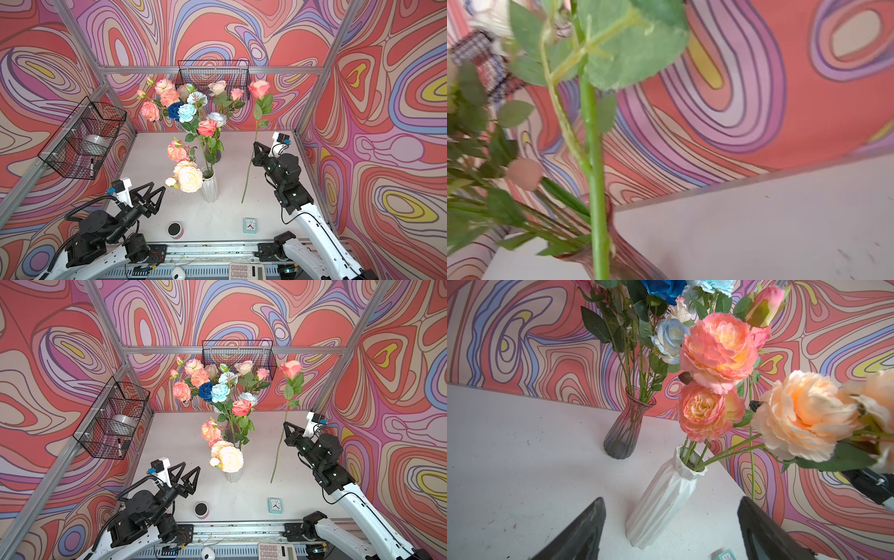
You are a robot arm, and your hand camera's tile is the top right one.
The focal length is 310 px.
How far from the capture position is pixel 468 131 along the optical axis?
365mm

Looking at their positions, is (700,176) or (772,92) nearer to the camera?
(772,92)

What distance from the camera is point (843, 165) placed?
577mm

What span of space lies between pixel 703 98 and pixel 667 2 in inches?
20.33

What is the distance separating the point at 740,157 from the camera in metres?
0.65

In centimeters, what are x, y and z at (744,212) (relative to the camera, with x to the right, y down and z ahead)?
(11.9, 11.8, 58.1)

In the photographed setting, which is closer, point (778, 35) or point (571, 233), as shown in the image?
point (571, 233)

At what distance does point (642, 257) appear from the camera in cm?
43.5

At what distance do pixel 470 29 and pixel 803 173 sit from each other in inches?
26.33

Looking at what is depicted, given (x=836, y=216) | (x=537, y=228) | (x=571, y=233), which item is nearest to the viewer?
(x=537, y=228)

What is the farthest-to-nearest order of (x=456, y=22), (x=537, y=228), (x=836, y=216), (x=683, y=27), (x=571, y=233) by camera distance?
(x=456, y=22)
(x=836, y=216)
(x=571, y=233)
(x=537, y=228)
(x=683, y=27)

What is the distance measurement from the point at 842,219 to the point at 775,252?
0.10 metres

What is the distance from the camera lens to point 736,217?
1.898 ft

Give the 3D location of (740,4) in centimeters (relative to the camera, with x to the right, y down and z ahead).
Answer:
(9.6, -18.8, 50.0)

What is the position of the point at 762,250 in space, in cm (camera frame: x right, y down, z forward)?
(13.1, 15.6, 51.3)

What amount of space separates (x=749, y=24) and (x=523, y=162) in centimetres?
38.3

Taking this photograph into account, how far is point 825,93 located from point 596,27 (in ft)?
1.78

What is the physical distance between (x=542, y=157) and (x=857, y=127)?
626mm

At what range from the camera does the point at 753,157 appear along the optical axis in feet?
2.11

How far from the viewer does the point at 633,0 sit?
78 mm

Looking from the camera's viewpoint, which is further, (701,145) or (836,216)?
(701,145)

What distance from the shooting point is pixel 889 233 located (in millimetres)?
468

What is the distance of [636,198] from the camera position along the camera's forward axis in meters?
0.75
